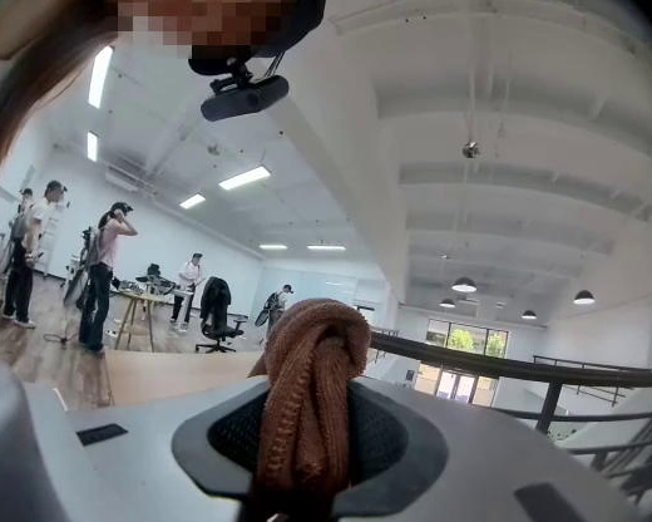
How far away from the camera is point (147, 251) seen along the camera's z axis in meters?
4.333

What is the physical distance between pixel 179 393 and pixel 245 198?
5.600 metres

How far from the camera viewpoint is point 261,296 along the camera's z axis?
6.617 metres

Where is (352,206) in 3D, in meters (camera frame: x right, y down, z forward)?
(0.283, -0.571, 1.966)

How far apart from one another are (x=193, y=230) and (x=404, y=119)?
654.3 centimetres

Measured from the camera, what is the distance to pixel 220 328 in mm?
2280

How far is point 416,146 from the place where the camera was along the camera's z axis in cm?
258.8

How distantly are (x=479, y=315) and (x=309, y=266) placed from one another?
237.94 inches

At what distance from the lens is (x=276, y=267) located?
686.9 centimetres

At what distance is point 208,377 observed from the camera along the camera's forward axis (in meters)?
0.483

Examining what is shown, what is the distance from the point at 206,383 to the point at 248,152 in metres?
4.031

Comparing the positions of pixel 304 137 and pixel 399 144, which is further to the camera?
pixel 399 144

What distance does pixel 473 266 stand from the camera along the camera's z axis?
4939 mm

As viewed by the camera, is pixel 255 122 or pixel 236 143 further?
pixel 236 143

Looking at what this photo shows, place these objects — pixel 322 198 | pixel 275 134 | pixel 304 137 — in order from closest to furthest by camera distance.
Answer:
pixel 304 137 < pixel 275 134 < pixel 322 198

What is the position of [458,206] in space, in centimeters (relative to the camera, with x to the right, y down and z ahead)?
(270.2, -115.8, 347.2)

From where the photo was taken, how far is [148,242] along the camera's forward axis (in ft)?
14.322

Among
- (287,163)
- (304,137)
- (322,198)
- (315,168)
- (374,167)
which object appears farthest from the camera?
(322,198)

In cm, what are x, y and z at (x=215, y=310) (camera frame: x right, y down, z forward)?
(-154.5, 67.0, 232.7)

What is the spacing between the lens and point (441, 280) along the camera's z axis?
628.4 cm

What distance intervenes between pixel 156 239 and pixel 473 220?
27.677 feet

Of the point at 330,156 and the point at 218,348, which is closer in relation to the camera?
the point at 330,156

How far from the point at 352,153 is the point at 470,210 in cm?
318.5
